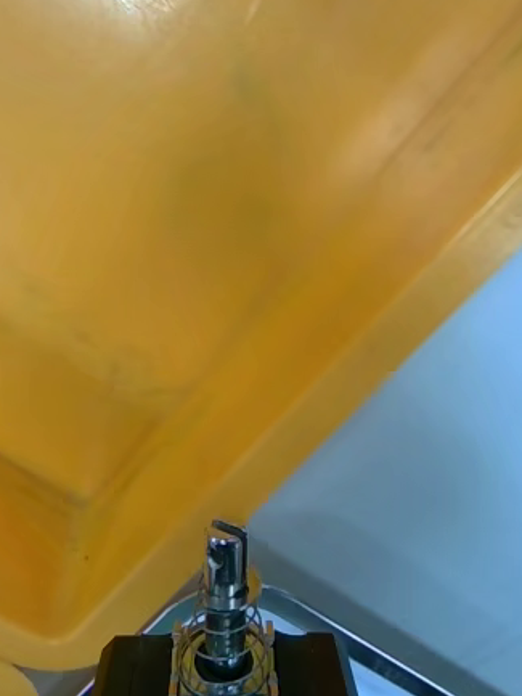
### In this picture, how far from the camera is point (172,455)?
Approx. 22.3cm.

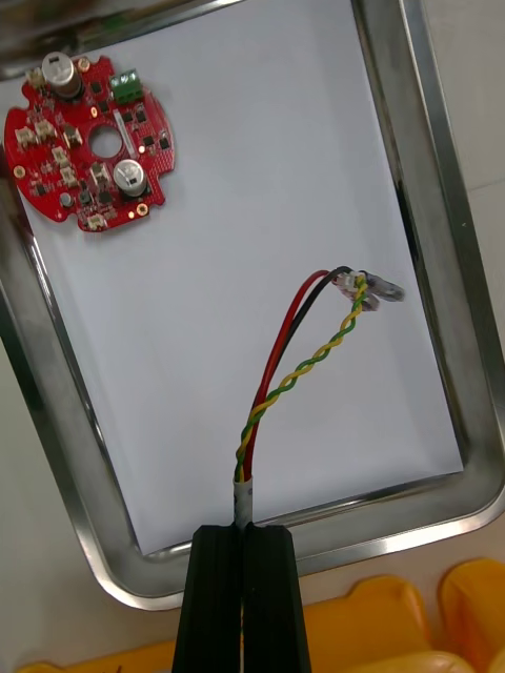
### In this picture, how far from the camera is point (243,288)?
Approx. 24.7cm.

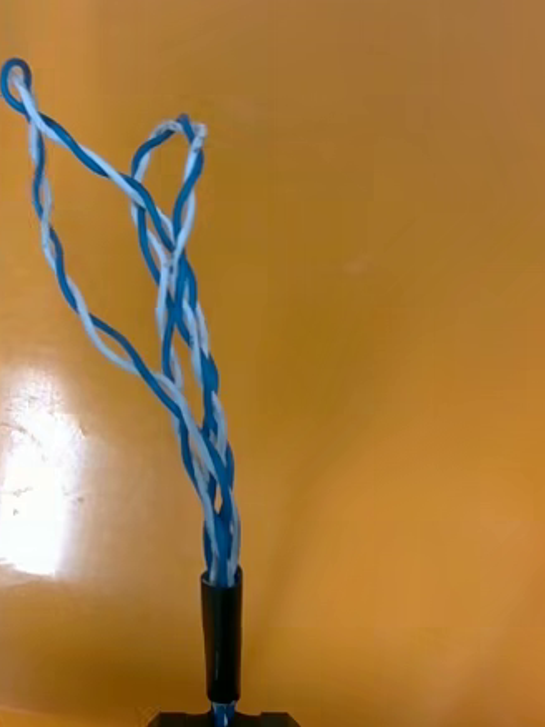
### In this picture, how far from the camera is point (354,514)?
Approx. 15.9cm.

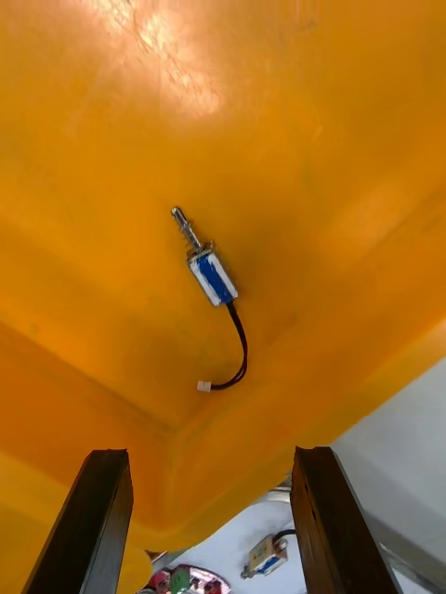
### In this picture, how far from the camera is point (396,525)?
Approx. 28.5cm.

